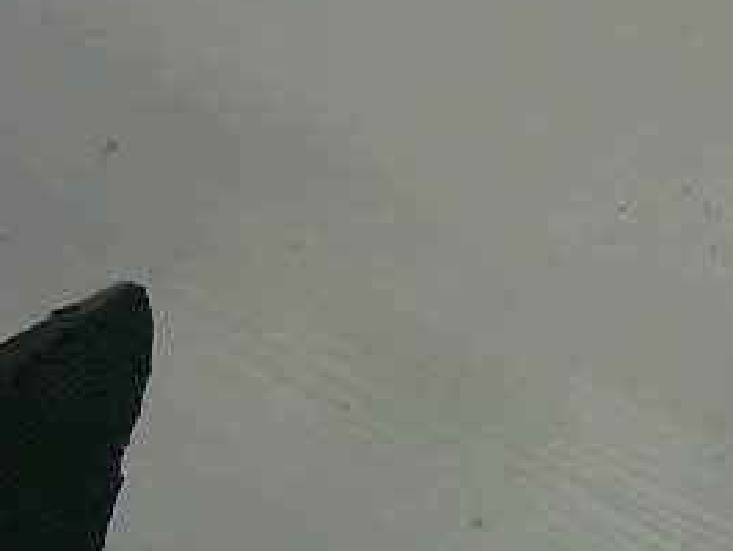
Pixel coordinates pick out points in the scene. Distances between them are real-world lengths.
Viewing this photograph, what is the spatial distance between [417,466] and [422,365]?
3.6cm

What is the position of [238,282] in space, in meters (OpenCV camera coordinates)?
(-0.045, 0.002, 0.402)

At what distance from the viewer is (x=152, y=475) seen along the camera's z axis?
38.3cm

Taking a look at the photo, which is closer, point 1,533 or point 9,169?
point 1,533

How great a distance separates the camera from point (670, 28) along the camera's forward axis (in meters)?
0.437

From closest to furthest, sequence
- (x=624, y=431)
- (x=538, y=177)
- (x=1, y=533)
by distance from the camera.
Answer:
(x=1, y=533) < (x=624, y=431) < (x=538, y=177)

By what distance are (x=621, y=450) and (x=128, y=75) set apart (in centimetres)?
23.4

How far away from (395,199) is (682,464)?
0.477 feet

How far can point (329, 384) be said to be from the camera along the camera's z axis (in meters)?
0.393

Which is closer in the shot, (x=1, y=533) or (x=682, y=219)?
(x=1, y=533)

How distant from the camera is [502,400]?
0.393m

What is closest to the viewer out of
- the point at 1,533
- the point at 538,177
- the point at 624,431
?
the point at 1,533

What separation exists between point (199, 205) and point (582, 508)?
17.8 cm

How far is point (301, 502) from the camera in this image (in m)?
0.382

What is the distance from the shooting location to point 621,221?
41.4cm

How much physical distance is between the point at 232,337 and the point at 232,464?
0.044 m

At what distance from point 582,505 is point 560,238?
0.328ft

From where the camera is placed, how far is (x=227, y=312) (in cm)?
39.9

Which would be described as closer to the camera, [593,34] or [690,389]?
[690,389]

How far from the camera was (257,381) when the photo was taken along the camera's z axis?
393mm

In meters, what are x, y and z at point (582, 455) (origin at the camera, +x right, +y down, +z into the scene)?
(0.079, 0.065, 0.389)

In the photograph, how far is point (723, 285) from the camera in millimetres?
408

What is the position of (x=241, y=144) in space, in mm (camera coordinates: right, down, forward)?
(-47, -50, 417)
